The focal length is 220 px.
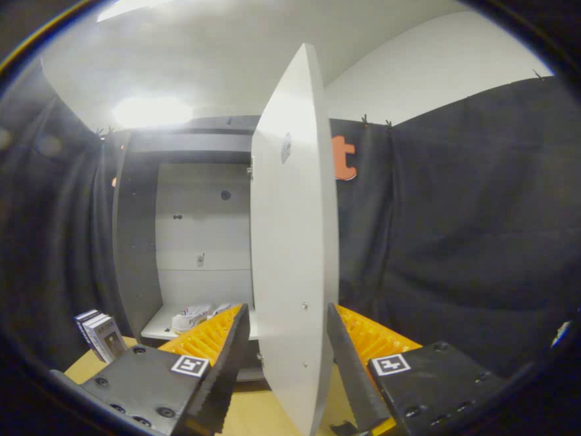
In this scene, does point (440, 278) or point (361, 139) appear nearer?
point (440, 278)

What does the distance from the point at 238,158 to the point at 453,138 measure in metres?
0.902

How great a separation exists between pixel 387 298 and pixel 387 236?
0.363 m

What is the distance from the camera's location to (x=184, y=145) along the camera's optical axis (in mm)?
489

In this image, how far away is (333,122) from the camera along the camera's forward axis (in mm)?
1074

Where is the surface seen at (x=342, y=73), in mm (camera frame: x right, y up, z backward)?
(488, 1615, -1607)

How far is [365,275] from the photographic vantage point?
991mm

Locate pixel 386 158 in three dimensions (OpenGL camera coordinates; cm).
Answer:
(50.9, 36.6, -103.9)

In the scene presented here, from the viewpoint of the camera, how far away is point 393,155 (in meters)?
1.034

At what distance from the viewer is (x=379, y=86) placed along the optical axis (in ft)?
3.910

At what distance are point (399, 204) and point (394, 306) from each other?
0.587 m

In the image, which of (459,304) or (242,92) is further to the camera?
(242,92)

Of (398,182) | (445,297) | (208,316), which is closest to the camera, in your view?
(208,316)

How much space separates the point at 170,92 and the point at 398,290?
277.0 centimetres

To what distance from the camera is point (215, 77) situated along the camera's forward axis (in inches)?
62.53

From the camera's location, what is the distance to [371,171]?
103.4 centimetres

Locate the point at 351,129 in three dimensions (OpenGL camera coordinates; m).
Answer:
(0.337, 0.563, -1.074)

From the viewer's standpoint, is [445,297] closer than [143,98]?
Yes

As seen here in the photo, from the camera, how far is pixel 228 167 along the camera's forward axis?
779 millimetres

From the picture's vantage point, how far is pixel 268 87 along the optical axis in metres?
1.844

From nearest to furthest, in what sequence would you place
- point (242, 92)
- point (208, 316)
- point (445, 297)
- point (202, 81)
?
point (208, 316) → point (445, 297) → point (202, 81) → point (242, 92)

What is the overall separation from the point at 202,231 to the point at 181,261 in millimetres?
148

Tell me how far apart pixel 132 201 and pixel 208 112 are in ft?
7.187
